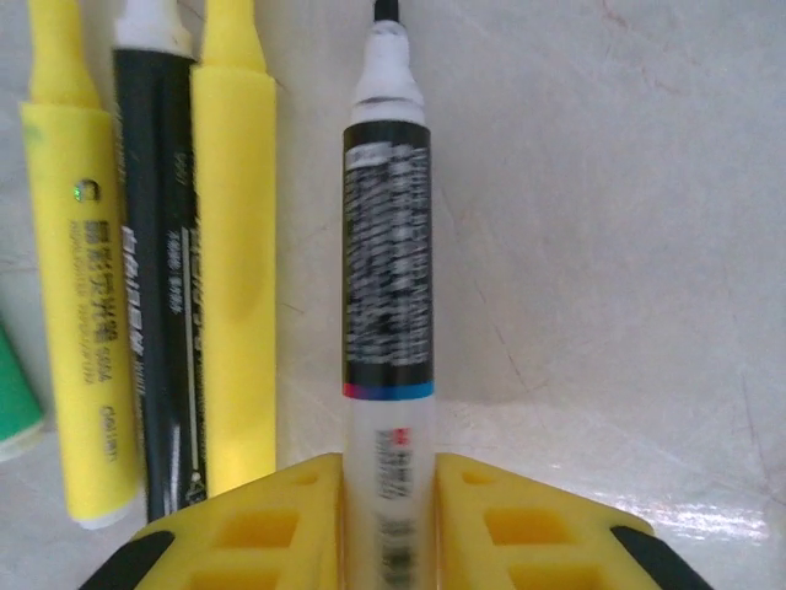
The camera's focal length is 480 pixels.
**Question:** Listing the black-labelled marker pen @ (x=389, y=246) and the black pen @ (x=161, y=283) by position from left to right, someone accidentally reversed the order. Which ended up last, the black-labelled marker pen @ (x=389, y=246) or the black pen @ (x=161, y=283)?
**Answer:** The black pen.

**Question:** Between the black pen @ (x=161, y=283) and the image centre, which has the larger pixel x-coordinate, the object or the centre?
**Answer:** The centre.

